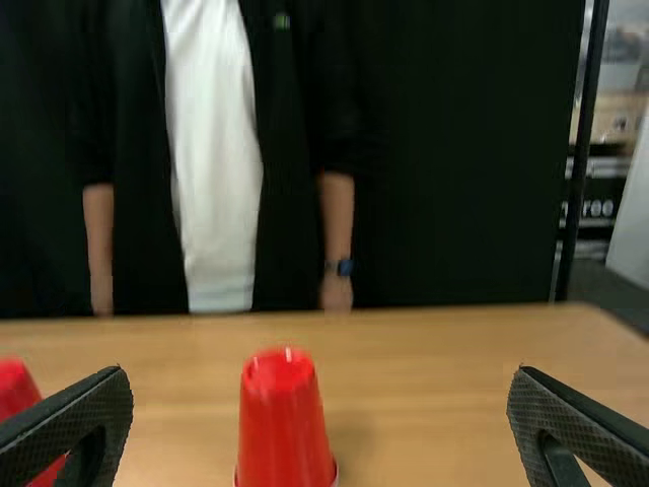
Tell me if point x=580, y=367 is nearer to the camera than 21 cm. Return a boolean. false
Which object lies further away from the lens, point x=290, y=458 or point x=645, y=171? point x=645, y=171
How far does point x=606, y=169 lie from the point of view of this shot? 226.5 cm
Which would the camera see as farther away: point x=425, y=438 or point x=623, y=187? point x=623, y=187
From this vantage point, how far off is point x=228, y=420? 44.4 cm
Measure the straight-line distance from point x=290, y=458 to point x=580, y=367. 41.9 cm
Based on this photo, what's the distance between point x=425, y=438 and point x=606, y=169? 251.5 cm
